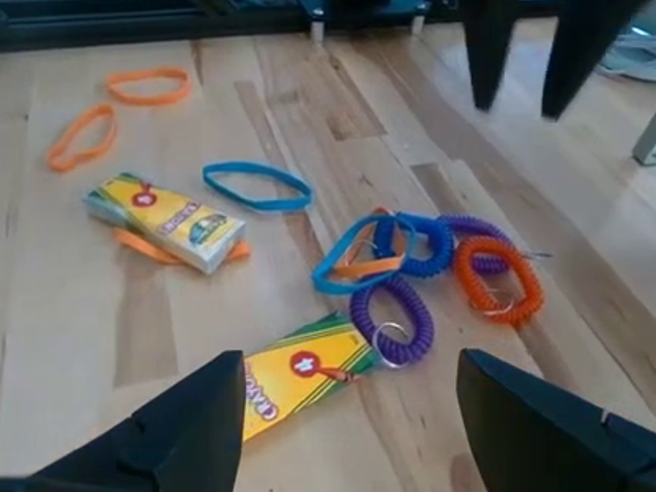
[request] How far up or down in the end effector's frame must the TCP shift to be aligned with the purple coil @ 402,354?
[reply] The up/down offset of the purple coil @ 402,354 from the tool axis, in gripper coordinates, is 73 mm down.
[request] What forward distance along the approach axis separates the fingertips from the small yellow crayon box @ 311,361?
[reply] 123 mm more.
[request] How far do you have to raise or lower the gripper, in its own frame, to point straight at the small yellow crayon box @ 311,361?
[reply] In the tool frame, the vertical correction needed to align with the small yellow crayon box @ 311,361 is 70 mm down.
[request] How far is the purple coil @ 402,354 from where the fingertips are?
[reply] Around 159 mm, I'd say.
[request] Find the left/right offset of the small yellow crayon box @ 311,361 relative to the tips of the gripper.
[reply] Roughly 12 mm left for the small yellow crayon box @ 311,361.
